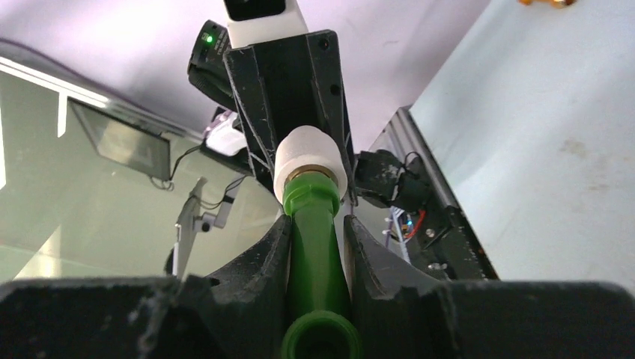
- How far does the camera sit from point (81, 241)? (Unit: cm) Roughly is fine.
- It's roughly 137 cm from the lens.
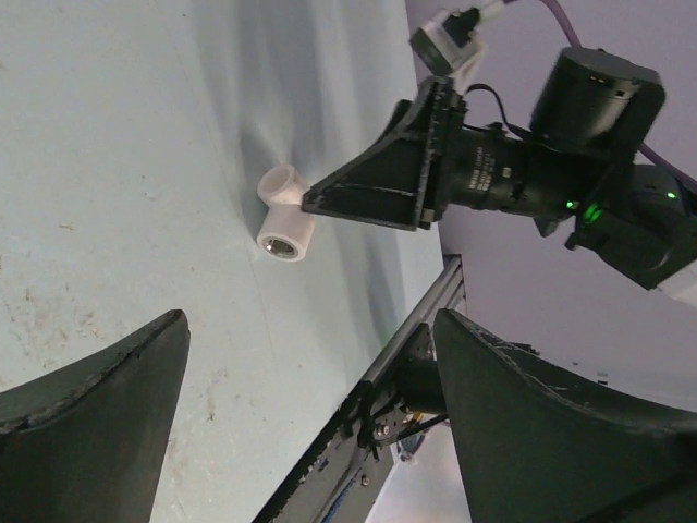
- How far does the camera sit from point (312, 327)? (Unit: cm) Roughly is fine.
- It's roughly 41 cm from the lens.
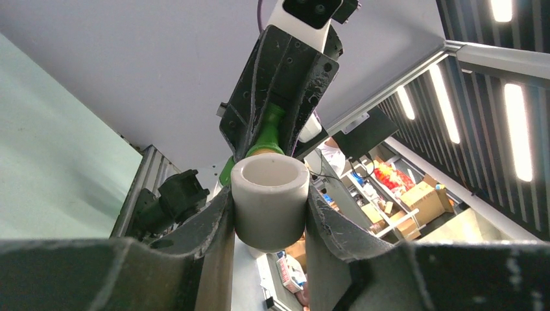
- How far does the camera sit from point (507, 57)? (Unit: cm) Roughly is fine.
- It's roughly 65 cm from the lens.
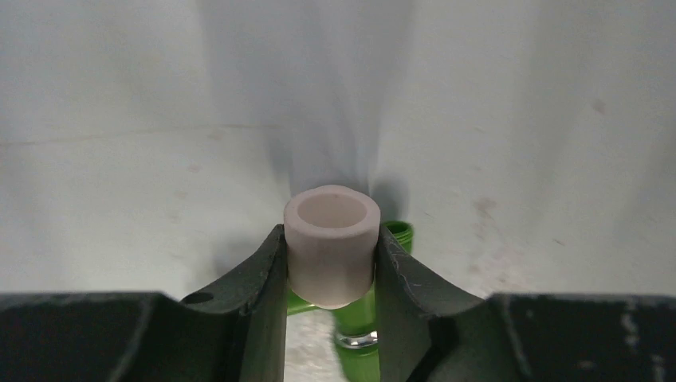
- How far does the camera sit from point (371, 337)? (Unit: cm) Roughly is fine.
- It's roughly 17 cm from the lens.
